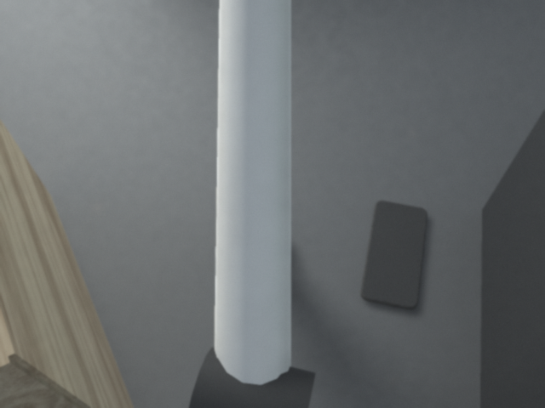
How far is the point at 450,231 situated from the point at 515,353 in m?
0.226

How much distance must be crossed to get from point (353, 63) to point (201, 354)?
0.512 meters

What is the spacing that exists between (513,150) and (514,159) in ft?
0.569

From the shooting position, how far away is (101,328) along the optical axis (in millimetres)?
696

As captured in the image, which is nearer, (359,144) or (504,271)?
(504,271)

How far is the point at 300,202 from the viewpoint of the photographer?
79.3 centimetres

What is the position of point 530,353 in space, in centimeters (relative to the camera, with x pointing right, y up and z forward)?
(23.8, -13.7, 53.3)

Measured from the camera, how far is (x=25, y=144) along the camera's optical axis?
845 mm

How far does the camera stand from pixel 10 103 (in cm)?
88.5

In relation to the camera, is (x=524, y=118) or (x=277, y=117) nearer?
(x=277, y=117)

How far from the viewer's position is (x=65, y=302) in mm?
534

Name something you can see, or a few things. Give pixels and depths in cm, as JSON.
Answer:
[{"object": "phone", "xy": [394, 255], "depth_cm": 74.3}]

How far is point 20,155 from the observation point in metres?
0.676

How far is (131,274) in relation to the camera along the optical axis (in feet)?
2.433

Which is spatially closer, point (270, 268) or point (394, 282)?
point (270, 268)

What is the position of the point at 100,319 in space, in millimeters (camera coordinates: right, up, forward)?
(-211, -142, 712)

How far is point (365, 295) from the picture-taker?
71.6 cm

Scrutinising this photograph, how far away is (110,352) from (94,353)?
0.392ft
